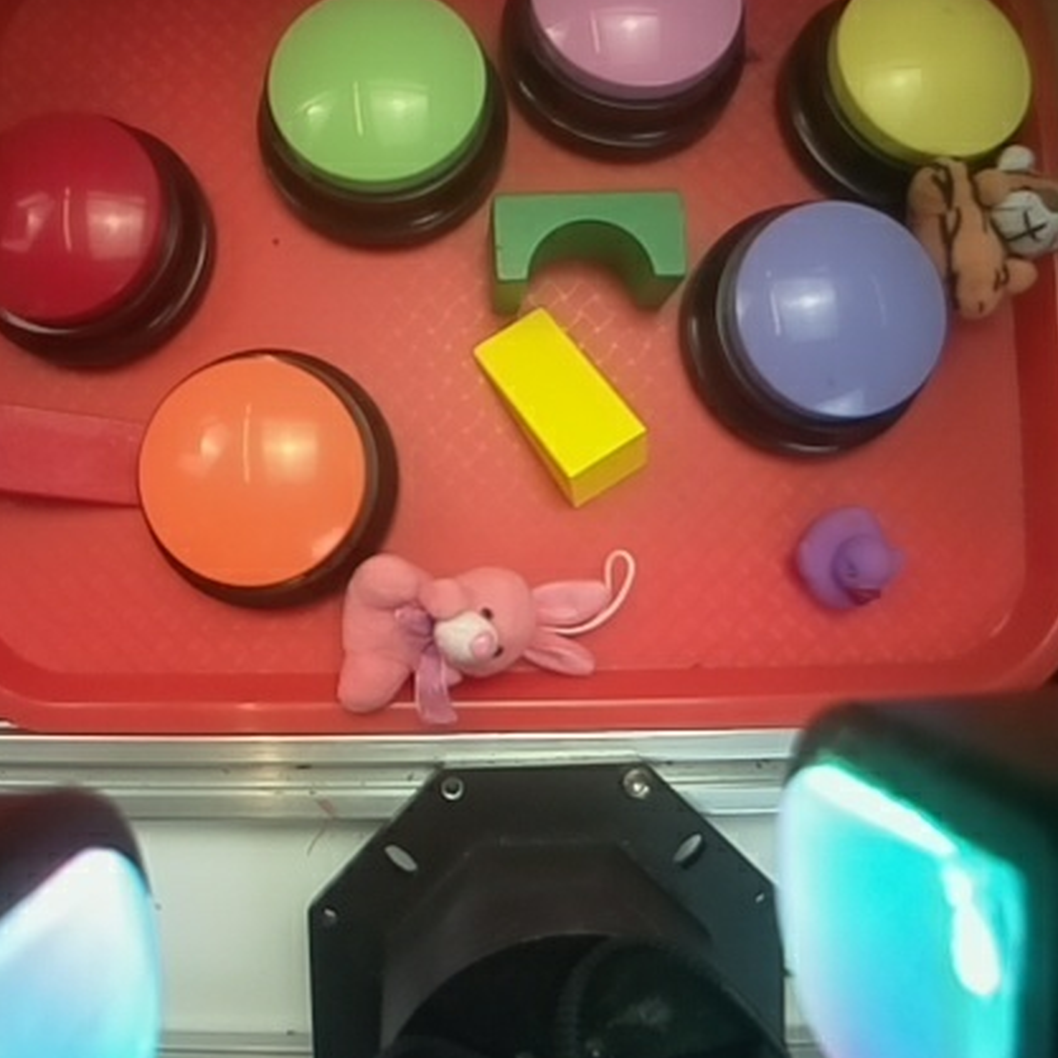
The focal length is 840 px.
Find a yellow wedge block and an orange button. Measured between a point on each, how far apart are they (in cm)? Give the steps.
Yellow wedge block: at (561, 402), depth: about 27.6 cm
Orange button: at (260, 470), depth: about 25.7 cm
Difference in the image plane: about 9.8 cm
Depth difference = 27.6 - 25.7 = 1.9 cm
Straight-line distance = sqrt(difference in the image plane^2 + depth difference^2) = sqrt(9.8^2 + 1.9^2) = 10.0 cm
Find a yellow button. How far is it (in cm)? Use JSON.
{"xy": [929, 67], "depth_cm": 26.8}
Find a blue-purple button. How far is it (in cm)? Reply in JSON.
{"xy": [825, 315], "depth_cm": 26.2}
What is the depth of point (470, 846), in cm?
27.2
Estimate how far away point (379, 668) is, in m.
0.270
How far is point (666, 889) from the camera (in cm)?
26.0
